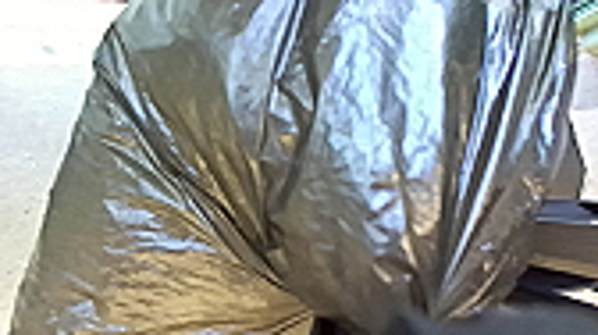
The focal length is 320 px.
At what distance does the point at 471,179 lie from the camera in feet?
0.415

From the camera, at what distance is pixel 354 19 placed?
126 mm

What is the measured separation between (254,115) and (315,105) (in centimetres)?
2.5

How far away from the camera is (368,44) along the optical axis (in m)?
0.124

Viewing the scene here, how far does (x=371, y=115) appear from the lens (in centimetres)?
12.2

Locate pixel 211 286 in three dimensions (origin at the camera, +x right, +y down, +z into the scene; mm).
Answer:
(-37, 51, 138)

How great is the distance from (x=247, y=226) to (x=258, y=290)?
27 mm

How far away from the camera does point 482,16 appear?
0.423 feet

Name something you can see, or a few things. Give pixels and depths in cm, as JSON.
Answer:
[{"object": "trash bag", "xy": [357, 133], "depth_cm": 12.1}]

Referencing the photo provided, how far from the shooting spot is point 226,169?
13.8cm

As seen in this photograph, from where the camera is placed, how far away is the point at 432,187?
120 millimetres

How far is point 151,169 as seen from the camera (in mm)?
146

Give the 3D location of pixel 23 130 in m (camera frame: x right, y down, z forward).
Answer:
(-0.511, -0.069, 0.597)

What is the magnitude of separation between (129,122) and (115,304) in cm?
8.3
